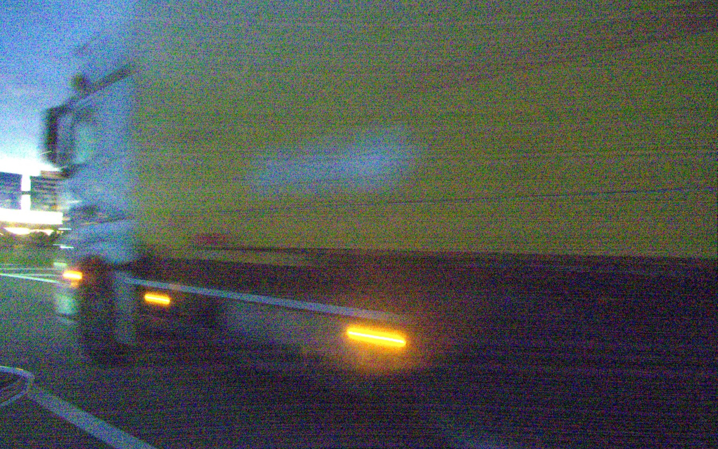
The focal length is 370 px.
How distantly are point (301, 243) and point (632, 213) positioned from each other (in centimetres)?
195

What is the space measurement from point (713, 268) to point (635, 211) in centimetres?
36

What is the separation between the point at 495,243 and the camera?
1.96m

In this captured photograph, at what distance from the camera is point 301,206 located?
2.66m

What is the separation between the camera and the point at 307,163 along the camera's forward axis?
104 inches

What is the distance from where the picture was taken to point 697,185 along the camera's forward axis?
155 cm

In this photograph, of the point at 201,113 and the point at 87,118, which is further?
the point at 87,118

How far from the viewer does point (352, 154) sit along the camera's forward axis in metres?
2.42

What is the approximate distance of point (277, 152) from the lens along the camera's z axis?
9.15ft

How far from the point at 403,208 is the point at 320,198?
2.14ft

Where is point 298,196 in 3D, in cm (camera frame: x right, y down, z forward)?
(-45, -25, 268)

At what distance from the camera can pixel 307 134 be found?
8.63 ft

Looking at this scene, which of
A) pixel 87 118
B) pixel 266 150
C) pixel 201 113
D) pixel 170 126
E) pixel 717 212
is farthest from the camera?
pixel 87 118

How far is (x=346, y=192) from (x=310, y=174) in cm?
34

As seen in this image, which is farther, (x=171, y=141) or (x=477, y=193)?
(x=171, y=141)

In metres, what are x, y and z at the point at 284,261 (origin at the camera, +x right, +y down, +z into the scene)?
(-0.58, 0.23, 2.85)

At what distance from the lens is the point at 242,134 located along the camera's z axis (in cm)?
298

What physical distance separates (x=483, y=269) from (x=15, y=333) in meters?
6.98

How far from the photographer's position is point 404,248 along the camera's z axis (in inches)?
87.5

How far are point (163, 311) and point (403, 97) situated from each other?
2.97m

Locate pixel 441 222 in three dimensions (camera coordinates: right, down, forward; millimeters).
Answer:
(474, -49, 2119)

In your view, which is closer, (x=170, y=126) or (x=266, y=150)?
(x=266, y=150)

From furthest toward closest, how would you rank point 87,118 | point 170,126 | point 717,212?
point 87,118
point 170,126
point 717,212
